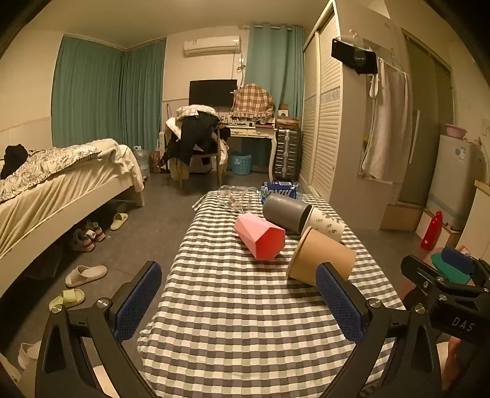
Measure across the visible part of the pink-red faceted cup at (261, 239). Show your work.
True size ≈ 10.2 cm
Edge pixels: (234, 225), (281, 250)
Size in the image = sqrt((281 - 234)^2 + (250 - 225)^2) = 53 px
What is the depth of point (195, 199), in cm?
185.2
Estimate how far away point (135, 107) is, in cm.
267.7
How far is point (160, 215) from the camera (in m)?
1.51
